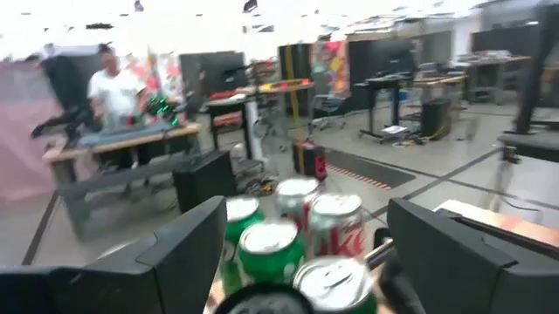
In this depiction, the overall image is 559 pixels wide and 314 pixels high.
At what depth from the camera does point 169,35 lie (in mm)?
4015

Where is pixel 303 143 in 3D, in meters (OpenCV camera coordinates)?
(0.247, -0.184, 3.266)

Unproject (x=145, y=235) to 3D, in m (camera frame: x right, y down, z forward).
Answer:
(-1.197, 0.663, 2.466)

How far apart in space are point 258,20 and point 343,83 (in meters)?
1.827

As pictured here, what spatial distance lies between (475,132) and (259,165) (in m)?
3.214

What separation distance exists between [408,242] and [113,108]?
10.481ft

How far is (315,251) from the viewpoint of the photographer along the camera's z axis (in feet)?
1.034

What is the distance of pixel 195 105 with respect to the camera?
3.223 metres

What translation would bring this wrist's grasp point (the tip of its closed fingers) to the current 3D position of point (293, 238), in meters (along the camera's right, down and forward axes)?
(0.001, 0.054, 0.152)

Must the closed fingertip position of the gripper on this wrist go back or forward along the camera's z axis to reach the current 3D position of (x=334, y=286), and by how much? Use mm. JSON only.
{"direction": "forward", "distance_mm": 89}

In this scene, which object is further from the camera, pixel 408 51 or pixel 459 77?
pixel 459 77

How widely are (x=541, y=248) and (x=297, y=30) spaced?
4.907 metres

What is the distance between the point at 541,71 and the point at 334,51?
4.399 m

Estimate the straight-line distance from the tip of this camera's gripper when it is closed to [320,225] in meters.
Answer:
0.203

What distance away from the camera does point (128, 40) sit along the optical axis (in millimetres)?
3677

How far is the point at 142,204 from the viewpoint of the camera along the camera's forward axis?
2989mm

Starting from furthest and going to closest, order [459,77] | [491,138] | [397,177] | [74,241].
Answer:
1. [459,77]
2. [491,138]
3. [397,177]
4. [74,241]

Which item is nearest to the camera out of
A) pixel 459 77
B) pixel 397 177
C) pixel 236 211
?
pixel 236 211

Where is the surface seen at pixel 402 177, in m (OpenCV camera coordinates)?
(1.272, 0.191, 2.988)

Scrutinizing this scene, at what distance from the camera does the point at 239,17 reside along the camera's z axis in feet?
15.072

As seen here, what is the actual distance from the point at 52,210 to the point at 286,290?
156.83 inches

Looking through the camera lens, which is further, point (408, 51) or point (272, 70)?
point (272, 70)

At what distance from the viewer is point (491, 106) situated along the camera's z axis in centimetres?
515.4

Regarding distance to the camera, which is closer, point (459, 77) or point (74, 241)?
point (74, 241)

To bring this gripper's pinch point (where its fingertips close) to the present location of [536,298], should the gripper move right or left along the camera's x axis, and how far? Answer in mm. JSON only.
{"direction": "right", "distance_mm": 36}

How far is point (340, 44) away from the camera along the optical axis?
16.181 feet

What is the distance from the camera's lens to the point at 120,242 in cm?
238.8
